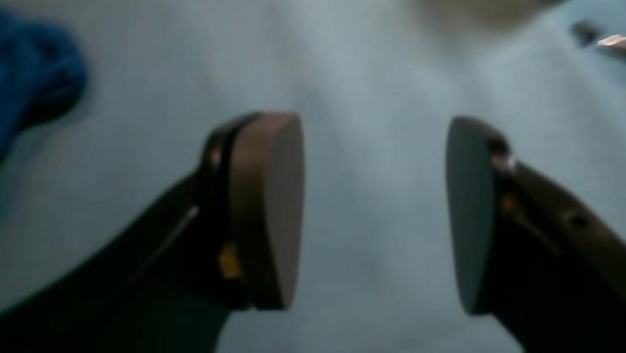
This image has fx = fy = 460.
From the viewpoint of this photo, the surface at (206, 298) is 3.4 inches away.
From the viewpoint of this photo, the surface at (189, 51) is 9.2 inches away.
From the viewpoint of this photo, the surface at (105, 110) is 8.5 inches away.
